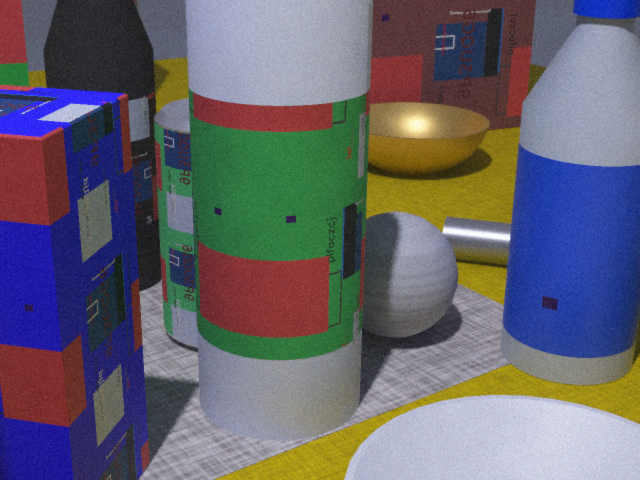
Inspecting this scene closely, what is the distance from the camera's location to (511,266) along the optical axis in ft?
1.581

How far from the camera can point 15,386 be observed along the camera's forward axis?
32.7 cm

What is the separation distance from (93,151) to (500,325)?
0.929 ft

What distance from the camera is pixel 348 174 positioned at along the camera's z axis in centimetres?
39.3

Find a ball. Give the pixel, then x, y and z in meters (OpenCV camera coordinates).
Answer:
(406, 275), at (0.043, 0.018, 0.480)

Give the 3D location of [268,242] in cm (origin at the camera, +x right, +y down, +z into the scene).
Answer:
(-2.1, 0.1, 39.0)

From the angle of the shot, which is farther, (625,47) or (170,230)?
(170,230)

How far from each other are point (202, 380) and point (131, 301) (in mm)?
82

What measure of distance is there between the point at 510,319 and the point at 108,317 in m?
0.221

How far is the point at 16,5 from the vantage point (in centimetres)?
71.9

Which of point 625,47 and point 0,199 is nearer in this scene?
point 0,199

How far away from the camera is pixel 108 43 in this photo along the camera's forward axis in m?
0.513

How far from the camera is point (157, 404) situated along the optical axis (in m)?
0.450

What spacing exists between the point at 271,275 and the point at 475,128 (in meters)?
0.463

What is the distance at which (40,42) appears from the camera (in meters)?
4.915

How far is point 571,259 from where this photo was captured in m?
0.451

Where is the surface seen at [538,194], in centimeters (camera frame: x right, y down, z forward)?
(10.3, -2.1, 45.2)
